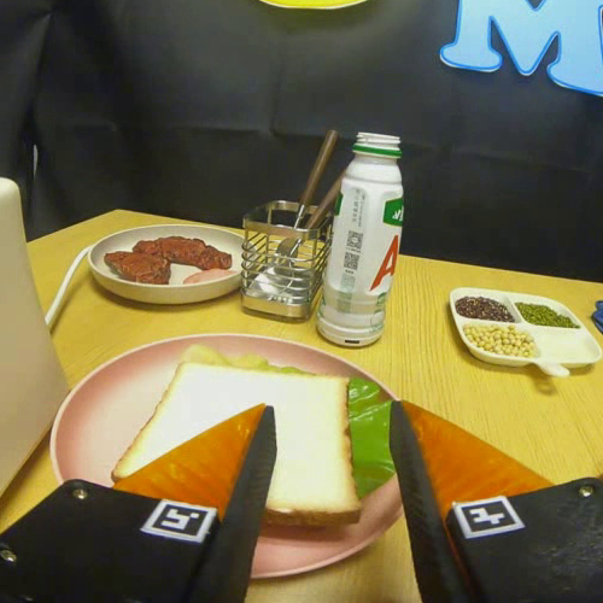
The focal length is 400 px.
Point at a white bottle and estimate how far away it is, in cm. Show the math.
Location: (363, 243)
Endpoints: (332, 234), (400, 246)
Size in the image = √((400 − 332)² + (246 − 234)²) = 69 px
Actual size ≈ 5.8 cm
Depth = focal length × actual size / size in the image = 400 × 5.8 / 69 = 33.6 cm
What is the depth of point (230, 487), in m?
0.088
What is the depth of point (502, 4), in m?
0.542
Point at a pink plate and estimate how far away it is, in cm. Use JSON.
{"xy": [103, 419], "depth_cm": 18.4}
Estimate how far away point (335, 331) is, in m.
0.351
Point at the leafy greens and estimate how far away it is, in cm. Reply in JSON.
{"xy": [372, 437], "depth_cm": 20.3}
